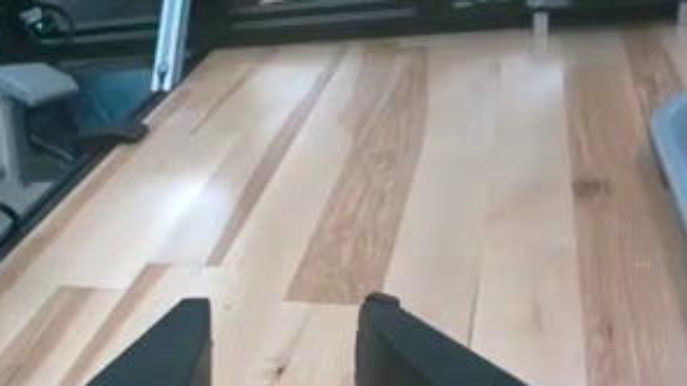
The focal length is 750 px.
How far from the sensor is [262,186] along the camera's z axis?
48.2 cm

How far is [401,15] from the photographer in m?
0.710

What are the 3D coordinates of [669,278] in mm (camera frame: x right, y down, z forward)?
(141, 38, 361)

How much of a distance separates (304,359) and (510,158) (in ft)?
0.679

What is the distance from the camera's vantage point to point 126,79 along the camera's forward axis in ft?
2.563

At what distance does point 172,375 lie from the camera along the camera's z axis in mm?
77

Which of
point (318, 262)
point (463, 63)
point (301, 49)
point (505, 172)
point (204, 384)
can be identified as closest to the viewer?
point (204, 384)

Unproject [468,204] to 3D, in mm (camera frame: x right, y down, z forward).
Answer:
(67, 6, 435)

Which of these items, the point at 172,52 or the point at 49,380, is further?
the point at 172,52

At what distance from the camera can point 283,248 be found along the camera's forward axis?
41.3 centimetres

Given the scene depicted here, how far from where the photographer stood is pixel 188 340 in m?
0.087

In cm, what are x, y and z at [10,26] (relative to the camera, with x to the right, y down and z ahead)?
(-36.3, -18.3, 78.0)

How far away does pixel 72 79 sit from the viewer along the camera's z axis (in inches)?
29.63

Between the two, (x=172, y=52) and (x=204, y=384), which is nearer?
(x=204, y=384)

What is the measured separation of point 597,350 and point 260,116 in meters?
0.328

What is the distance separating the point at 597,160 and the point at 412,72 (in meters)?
0.202

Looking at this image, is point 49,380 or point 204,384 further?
point 49,380

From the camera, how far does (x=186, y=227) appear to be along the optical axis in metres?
0.444

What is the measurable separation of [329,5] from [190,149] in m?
0.281

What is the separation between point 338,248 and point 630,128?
0.206 m

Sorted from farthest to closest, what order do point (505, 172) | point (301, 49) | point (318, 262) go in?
point (301, 49)
point (505, 172)
point (318, 262)

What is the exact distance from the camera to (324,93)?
1.993ft

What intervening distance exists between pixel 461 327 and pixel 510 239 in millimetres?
74
